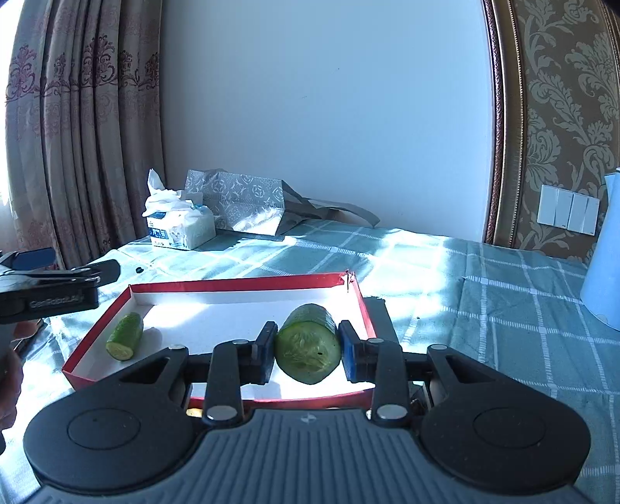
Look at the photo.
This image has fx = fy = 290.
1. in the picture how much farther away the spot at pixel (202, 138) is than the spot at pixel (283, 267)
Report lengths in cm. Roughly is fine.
54cm, approximately.
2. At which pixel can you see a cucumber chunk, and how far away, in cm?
(308, 345), 12cm
